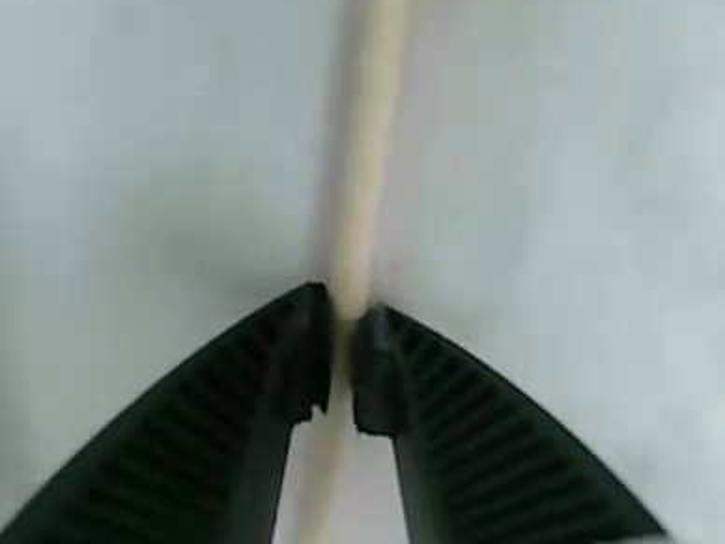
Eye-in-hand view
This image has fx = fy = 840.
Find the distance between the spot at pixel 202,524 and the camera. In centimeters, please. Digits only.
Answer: 9.2
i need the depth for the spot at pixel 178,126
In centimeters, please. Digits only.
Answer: 13.6
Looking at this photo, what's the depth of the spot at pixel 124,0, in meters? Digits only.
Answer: 0.130
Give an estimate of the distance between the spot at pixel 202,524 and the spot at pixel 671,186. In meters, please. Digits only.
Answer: 0.083
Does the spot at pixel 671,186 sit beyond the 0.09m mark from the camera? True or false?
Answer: True
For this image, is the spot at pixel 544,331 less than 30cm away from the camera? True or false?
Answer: True
